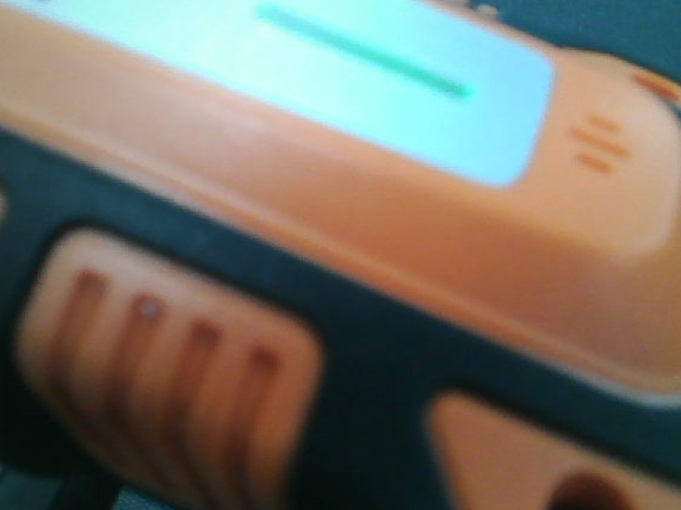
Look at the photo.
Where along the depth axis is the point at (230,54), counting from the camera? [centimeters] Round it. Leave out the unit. 5
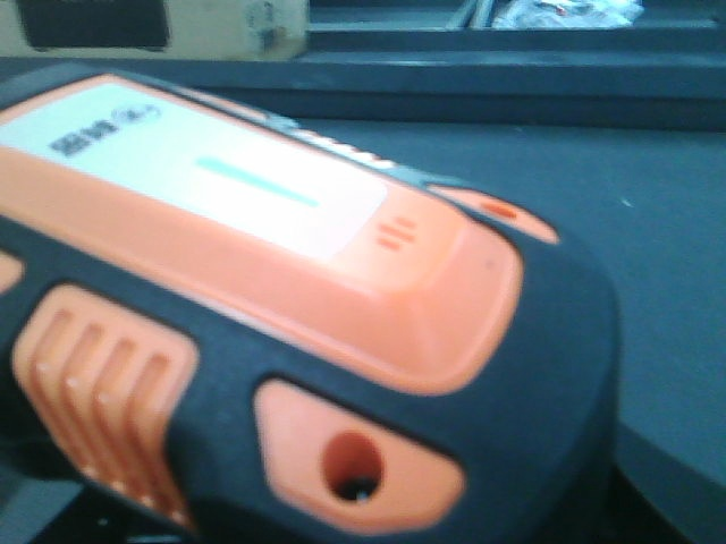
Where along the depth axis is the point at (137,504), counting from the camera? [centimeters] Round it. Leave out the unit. 6
